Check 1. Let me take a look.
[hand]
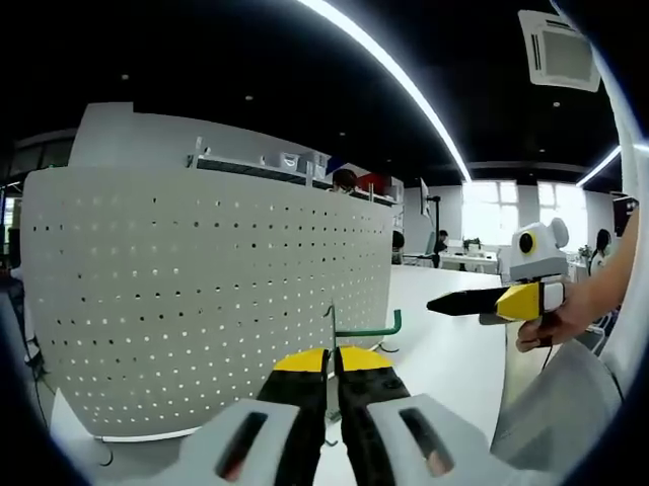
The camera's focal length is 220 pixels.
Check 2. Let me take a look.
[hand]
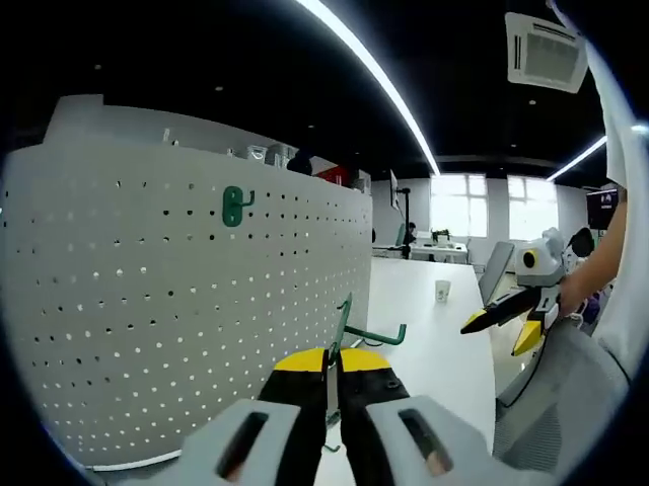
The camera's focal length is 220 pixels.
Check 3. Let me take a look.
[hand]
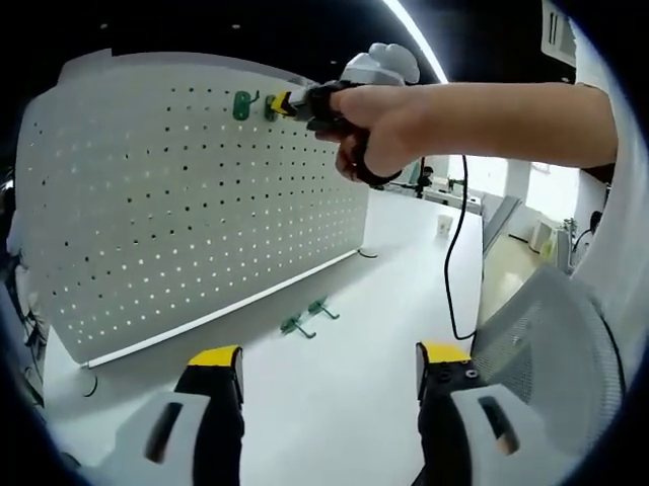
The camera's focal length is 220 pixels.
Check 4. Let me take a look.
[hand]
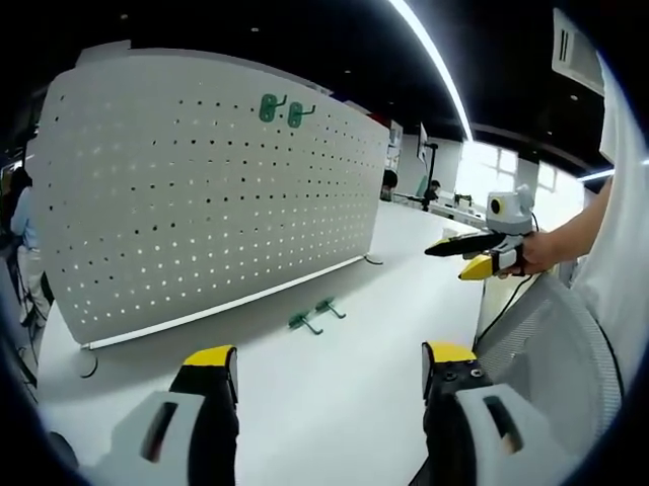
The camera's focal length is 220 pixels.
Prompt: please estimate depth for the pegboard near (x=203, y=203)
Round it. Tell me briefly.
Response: 24 centimeters, roughly.

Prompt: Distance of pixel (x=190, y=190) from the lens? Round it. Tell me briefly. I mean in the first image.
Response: Around 20 centimeters.

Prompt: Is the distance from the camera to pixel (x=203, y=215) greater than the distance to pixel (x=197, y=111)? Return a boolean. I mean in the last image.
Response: True

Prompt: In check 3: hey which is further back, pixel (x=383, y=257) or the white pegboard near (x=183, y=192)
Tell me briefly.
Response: That's pixel (x=383, y=257).

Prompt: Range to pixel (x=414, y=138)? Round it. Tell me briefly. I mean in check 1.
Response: It's 320 centimeters away.

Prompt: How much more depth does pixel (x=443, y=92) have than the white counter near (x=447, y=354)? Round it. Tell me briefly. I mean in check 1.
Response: That's about 149 centimeters.

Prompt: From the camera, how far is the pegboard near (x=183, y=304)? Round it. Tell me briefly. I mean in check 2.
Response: That's 17 centimeters.

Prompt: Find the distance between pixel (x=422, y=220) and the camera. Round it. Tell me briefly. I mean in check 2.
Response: The depth is 529 centimeters.

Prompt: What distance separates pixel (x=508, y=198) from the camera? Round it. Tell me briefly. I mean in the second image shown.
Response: About 411 centimeters.

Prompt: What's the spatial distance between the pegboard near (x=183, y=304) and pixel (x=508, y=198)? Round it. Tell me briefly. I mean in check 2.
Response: It comes to 650 centimeters.

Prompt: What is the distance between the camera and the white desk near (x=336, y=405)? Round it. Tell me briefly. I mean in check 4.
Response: I'd say 19 centimeters.

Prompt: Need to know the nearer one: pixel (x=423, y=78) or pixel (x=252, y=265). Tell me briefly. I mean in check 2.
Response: The closer one is pixel (x=252, y=265).

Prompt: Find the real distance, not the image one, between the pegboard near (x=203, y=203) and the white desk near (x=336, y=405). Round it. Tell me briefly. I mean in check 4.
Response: roughly 29 centimeters

